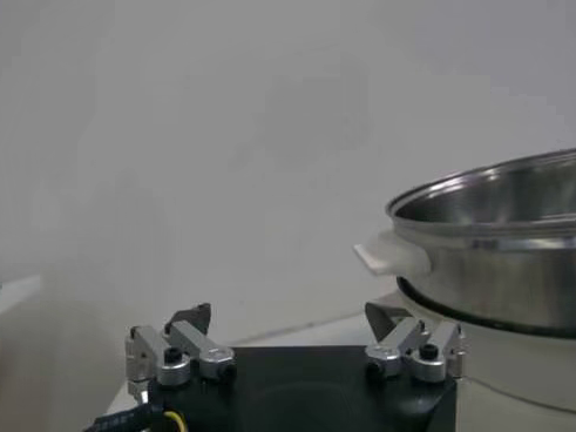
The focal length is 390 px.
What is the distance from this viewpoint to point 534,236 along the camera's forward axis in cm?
22.7

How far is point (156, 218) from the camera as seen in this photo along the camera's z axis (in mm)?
614

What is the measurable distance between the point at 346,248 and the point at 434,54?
333 mm

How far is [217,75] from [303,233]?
0.923 ft

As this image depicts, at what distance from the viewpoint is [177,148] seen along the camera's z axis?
600mm

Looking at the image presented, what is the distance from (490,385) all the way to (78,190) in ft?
1.956

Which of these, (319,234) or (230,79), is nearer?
(230,79)

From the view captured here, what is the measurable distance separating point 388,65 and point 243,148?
260 mm

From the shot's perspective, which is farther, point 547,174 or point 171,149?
point 171,149

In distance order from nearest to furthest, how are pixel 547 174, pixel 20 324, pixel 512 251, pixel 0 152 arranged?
pixel 512 251
pixel 547 174
pixel 0 152
pixel 20 324

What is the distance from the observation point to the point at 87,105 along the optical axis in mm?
577

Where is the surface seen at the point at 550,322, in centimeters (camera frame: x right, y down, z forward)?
(15.4, 6.2, 23.1)

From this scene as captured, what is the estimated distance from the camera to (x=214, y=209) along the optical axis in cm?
61.9

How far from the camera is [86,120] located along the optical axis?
580mm

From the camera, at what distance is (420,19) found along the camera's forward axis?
1.969 feet

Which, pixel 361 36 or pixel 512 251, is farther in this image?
pixel 361 36

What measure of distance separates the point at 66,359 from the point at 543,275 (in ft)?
2.307

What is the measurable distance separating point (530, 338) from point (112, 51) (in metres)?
0.621

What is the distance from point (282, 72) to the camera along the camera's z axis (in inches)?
23.47

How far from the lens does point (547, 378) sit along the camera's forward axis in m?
0.242

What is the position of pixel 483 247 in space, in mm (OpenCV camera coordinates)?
(123, 20, 247)

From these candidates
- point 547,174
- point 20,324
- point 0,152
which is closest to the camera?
point 547,174

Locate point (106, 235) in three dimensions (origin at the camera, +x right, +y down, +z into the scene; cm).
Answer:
(-29.6, 3.1, 61.0)
